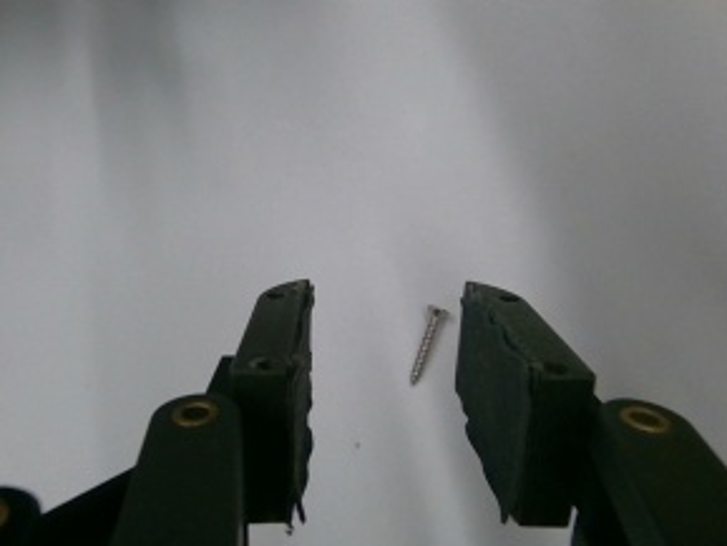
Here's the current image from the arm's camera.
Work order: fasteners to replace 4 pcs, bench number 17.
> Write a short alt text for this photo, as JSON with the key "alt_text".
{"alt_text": "A small screw lying on a plain white surface between the open black jaws of a gripper"}
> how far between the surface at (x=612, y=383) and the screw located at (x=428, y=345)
The Euclidean distance from the surface at (x=612, y=383) to the screw located at (x=428, y=345) measures 0.053 m.
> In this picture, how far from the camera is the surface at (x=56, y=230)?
Relative to the camera, the surface at (x=56, y=230) sits at a depth of 0.212 m.
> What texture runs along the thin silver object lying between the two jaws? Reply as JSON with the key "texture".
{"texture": "spiral thread ridges"}
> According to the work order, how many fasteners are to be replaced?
The work order says 4 pcs are to be replaced.
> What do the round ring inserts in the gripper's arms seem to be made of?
Brass-coloured metal
